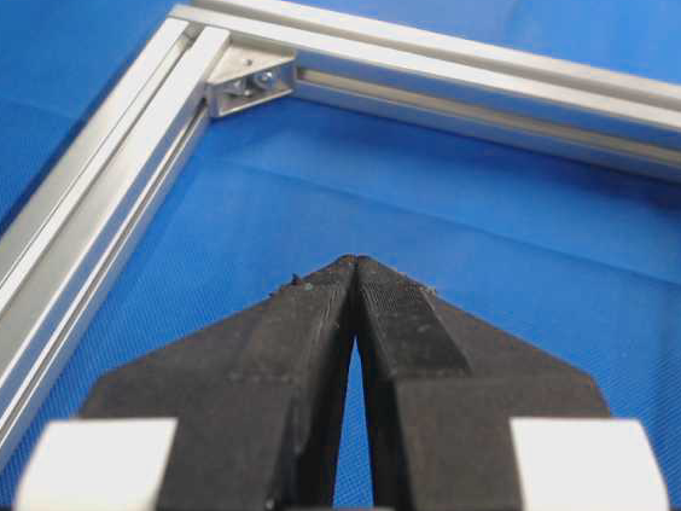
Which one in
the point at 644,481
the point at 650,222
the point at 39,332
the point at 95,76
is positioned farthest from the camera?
the point at 95,76

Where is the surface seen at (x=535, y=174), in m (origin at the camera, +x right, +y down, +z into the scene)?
(0.081, -0.033, 0.317)

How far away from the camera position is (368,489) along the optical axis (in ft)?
0.742

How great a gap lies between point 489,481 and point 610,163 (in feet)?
0.920

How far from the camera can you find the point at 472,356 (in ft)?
0.278

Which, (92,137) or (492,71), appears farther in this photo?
(492,71)

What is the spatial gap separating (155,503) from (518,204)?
0.856 ft

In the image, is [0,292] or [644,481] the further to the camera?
[0,292]

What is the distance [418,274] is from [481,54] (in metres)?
0.104

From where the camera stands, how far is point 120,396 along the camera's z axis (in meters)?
0.074

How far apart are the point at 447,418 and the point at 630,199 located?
26.7 centimetres

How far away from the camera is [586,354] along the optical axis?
0.263m

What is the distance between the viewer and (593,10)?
39.8 cm

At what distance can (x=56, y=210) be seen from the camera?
254mm

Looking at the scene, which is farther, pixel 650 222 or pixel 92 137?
pixel 650 222

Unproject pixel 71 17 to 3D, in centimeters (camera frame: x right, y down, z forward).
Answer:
(-12.8, -11.3, 36.5)

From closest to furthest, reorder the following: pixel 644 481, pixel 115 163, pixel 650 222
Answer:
pixel 644 481 < pixel 115 163 < pixel 650 222

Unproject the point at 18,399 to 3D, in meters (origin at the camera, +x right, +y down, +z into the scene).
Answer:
(-0.094, 0.042, 0.226)

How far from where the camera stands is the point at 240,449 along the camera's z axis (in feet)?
0.219

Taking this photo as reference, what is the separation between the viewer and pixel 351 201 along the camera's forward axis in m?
0.301

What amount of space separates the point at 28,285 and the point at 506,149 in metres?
0.196

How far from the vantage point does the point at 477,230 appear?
0.296 metres

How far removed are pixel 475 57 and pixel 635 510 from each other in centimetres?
28.0
